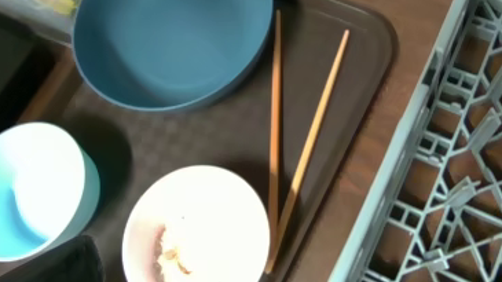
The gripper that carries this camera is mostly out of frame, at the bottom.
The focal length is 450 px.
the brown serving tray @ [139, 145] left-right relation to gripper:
left
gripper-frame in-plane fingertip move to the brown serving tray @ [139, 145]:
left 17.3 centimeters, down 14.2 centimeters
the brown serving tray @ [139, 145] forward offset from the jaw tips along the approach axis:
31.0 centimeters
